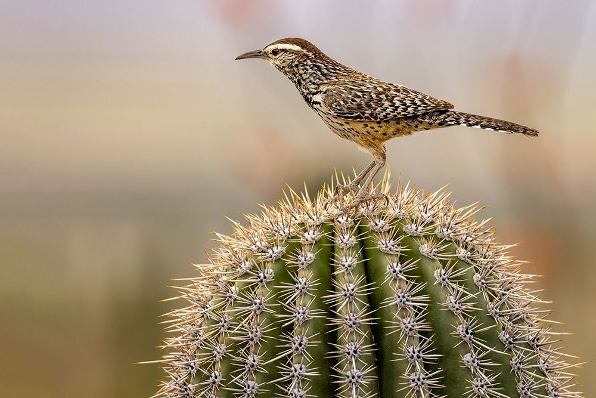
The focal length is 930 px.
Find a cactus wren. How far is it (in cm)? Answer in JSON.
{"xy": [365, 102], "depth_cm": 57.1}
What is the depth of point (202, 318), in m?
0.51
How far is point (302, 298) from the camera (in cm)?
48.8
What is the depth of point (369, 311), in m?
0.49
